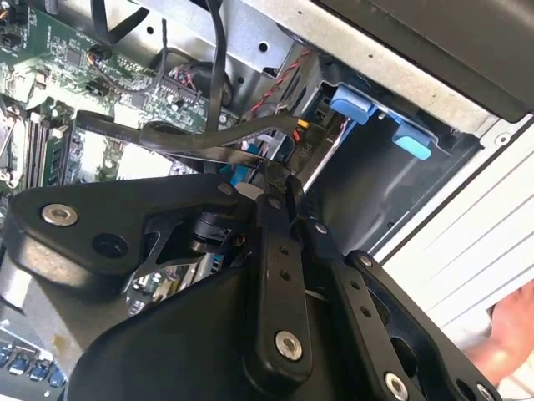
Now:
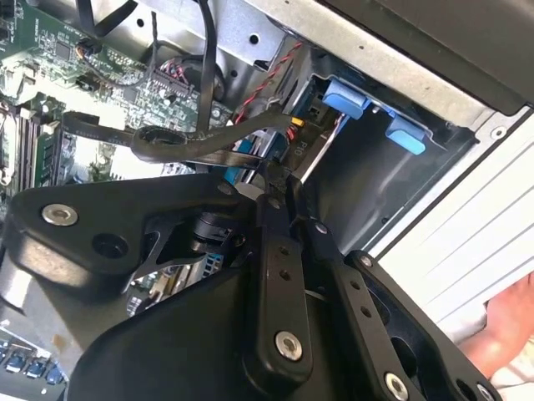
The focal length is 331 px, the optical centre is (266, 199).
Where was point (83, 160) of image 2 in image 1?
[90, 164]
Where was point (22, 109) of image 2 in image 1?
[33, 113]
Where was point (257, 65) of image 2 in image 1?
[266, 72]
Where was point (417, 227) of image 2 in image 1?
[420, 233]
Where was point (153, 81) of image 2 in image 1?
[162, 87]
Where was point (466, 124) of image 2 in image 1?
[471, 131]
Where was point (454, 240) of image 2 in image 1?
[456, 246]
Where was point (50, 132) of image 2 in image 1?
[59, 136]
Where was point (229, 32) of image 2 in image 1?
[239, 40]
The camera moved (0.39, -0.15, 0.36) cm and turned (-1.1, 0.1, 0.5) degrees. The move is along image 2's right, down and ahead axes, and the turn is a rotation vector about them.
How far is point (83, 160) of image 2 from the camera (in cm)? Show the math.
In image 1: (90, 164)
Lens distortion: small
Without the rotation = (90, 164) rotated by (1.1, -0.1, -0.5) degrees = (89, 159)
Disparity in x = 89 - 83 = 6 px, too small to triangulate
Estimated depth ≈ 32.2 cm
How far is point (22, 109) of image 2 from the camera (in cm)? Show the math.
In image 1: (33, 113)
Lens distortion: small
Without the rotation = (33, 113) rotated by (1.1, -0.1, -0.5) degrees = (30, 108)
Disparity in x = 30 - 22 = 8 px, too small to triangulate
Estimated depth ≈ 27.9 cm
